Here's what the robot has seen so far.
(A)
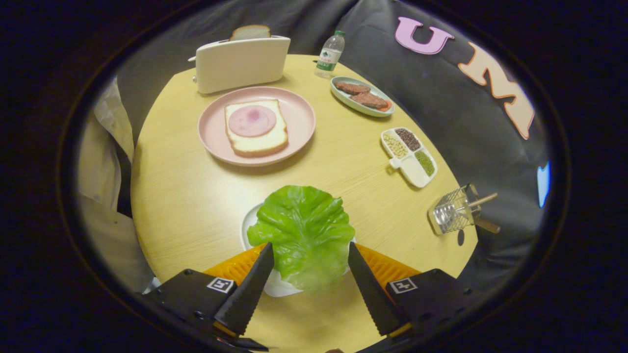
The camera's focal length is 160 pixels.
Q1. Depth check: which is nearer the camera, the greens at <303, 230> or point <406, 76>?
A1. The greens at <303, 230>.

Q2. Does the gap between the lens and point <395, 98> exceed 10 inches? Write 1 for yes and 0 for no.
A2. 1

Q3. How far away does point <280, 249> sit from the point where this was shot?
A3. About 6.0 inches.

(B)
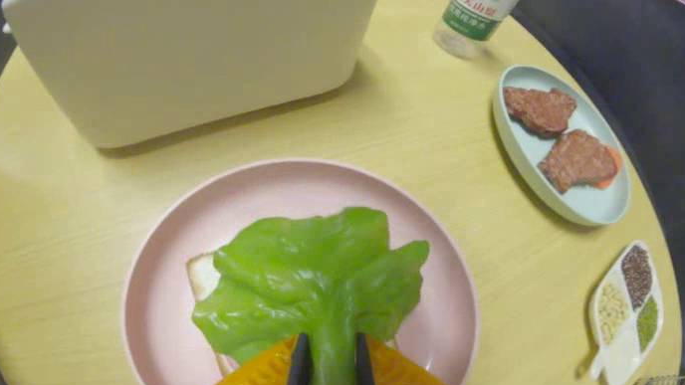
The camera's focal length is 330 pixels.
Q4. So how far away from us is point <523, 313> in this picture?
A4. About 8.0 inches.

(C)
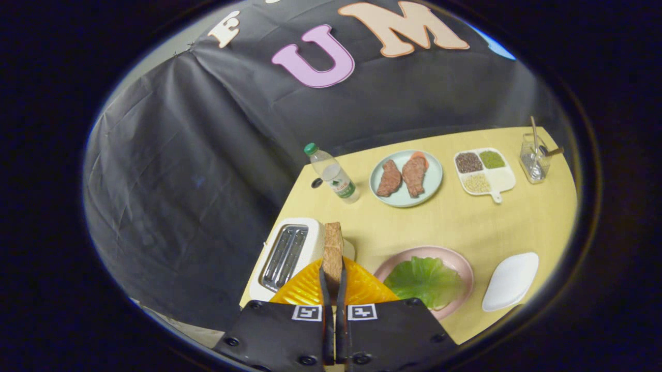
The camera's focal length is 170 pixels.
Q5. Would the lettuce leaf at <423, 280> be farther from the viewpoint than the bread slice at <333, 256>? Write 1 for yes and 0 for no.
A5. 1

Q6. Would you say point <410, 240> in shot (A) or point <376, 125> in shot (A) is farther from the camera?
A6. Point <376, 125> in shot (A).

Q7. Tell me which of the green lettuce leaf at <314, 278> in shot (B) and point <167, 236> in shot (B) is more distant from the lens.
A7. Point <167, 236> in shot (B).

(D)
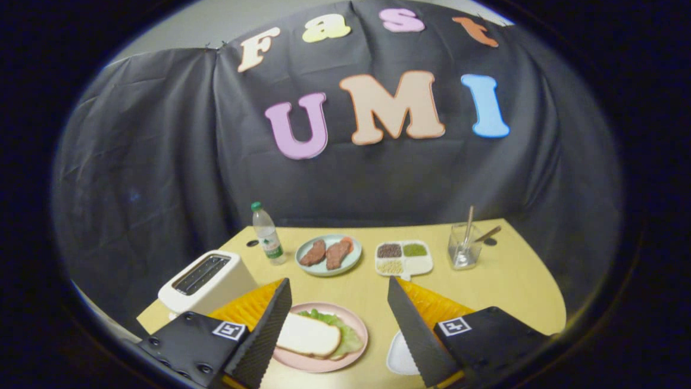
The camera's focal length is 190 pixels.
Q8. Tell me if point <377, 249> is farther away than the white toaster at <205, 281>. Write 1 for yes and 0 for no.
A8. 1

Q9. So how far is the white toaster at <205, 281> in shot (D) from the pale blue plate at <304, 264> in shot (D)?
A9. About 12.0 inches.

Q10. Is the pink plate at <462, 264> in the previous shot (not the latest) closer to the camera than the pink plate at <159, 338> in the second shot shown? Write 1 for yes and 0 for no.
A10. 0

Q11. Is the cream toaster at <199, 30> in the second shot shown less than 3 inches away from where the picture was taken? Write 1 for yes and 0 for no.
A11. 0

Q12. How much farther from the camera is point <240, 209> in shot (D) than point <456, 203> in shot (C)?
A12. 24.7 inches.

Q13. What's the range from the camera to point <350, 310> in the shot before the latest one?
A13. About 2.5 inches.

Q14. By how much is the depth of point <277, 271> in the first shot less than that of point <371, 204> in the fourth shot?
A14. 24.2 inches.

